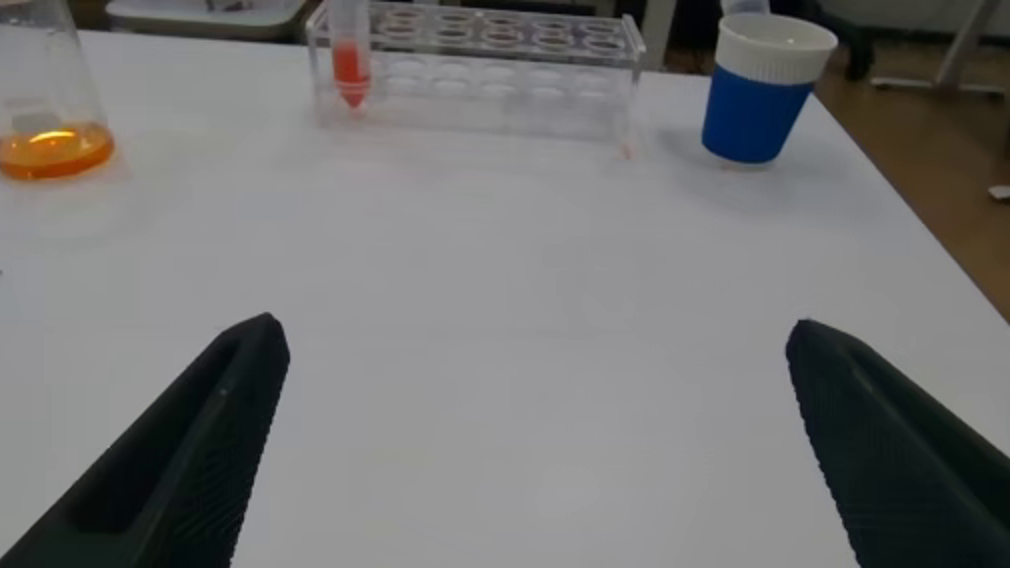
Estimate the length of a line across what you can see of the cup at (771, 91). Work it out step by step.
Real size ~ 6.5 cm
Opposite edges: (712, 82), (807, 97)
Apparent size = sqrt((807 - 712)**2 + (97 - 82)**2) = 96 px
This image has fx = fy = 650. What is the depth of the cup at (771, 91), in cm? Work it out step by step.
Distance from the camera = focal length * real size / apparent size = 650 * 6.5 / 96 = 44.0 cm
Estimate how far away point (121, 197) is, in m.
0.415
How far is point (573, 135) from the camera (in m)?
0.518
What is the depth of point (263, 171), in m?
0.450
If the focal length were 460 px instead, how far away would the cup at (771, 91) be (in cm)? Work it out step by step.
Distance from the camera = focal length * real size / apparent size = 460 * 6.5 / 96 = 31.1 cm
